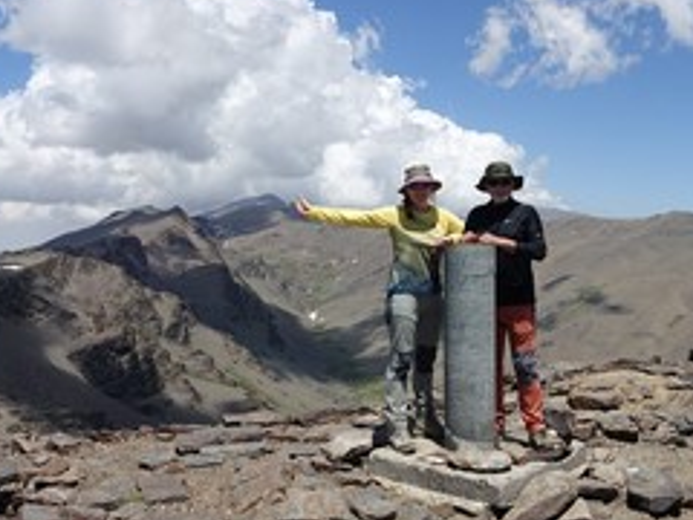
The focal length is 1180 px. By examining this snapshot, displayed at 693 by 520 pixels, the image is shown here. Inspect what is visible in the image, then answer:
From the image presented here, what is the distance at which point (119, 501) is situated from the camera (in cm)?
1304

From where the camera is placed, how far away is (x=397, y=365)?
12.5m

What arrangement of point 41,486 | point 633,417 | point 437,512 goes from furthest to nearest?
1. point 633,417
2. point 41,486
3. point 437,512

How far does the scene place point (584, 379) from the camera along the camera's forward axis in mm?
20171

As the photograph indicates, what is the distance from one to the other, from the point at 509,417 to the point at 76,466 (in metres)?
5.17

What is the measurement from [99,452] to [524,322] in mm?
6430

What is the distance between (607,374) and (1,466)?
34.8 ft

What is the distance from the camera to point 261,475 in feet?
43.3

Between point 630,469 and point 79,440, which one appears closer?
point 630,469

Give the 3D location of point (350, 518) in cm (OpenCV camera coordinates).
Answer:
(7, 239, 1108)

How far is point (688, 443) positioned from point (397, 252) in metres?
5.44

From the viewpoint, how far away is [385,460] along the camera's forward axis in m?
12.5

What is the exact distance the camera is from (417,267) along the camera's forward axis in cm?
1233

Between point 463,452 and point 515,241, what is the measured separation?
2.21 m

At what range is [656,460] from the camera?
46.7 feet

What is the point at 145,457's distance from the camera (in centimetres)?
1476

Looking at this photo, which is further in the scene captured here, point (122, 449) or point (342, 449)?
point (122, 449)

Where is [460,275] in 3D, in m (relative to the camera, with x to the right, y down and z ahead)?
(1.18, 0.17, 11.99)

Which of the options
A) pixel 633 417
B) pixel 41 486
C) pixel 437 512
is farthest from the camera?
pixel 633 417

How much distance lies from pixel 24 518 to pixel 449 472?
4326mm

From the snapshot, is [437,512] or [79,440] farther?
[79,440]

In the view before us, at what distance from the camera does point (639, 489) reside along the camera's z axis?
11548 mm

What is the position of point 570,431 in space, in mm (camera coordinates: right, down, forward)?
(2956, 2263, 15301)
